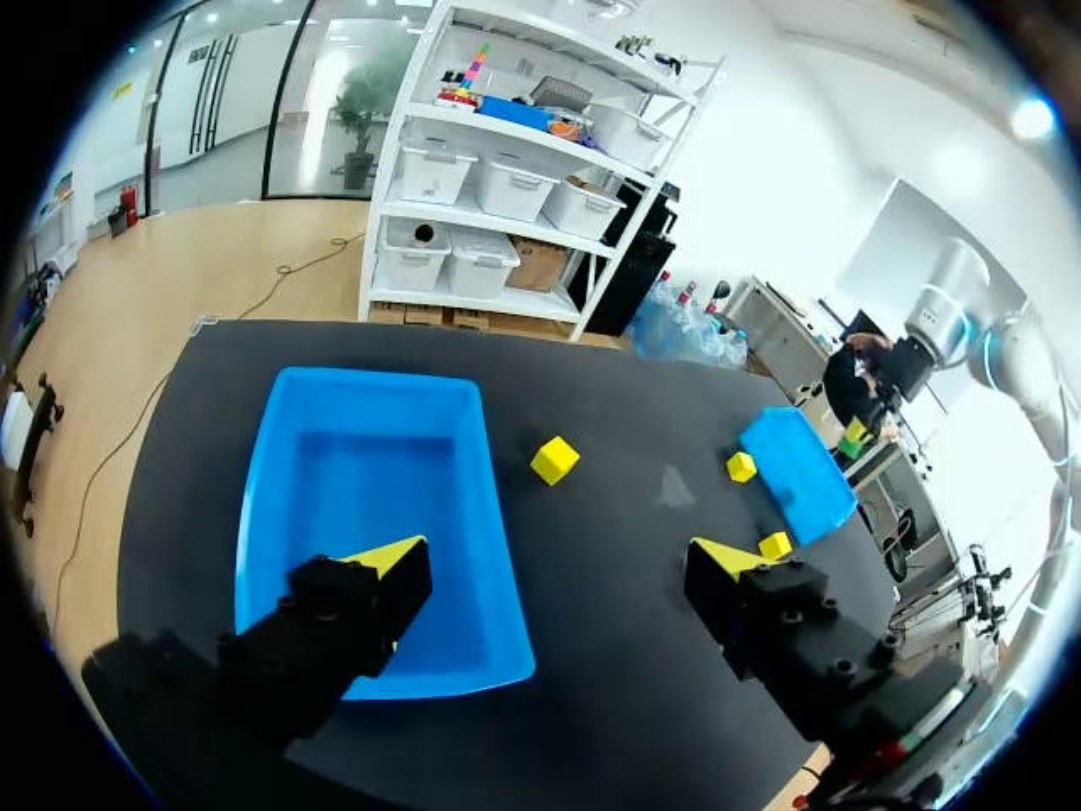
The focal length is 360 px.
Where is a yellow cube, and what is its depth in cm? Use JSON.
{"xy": [558, 457], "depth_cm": 33.0}
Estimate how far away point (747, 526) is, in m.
0.41
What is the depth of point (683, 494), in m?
0.41
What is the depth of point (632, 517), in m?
0.35
